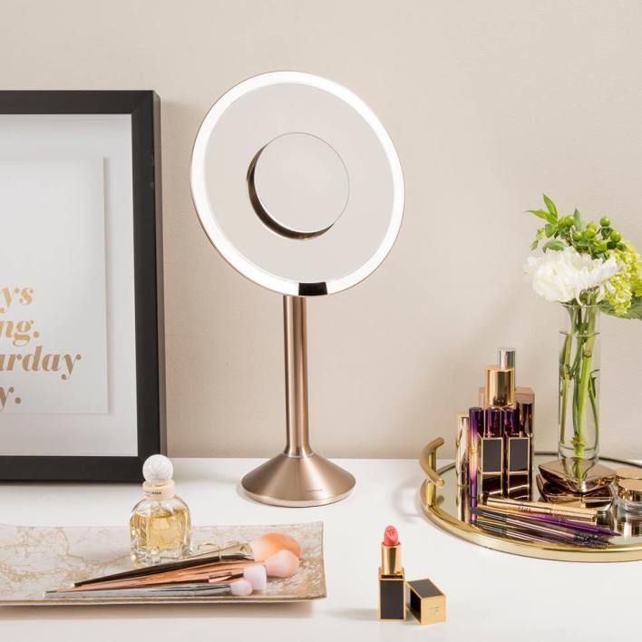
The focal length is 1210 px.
Set the gripper width for the black and gold lipstick case at 392,584: how wide is it? 19 mm.
The gold cylindrical container at 462,449 — how wide is it in reality? 12 mm.
longest dimension the glass perfume bottle at 160,518 87 mm.
Check whether the width of the clear glass vase at 579,382 is under 20 mm. Write 1 for yes and 0 for no. 0
The glass perfume bottle at 160,518 width? 49 mm.
wondering how long the lipstick tube at 473,449 is 92 mm.
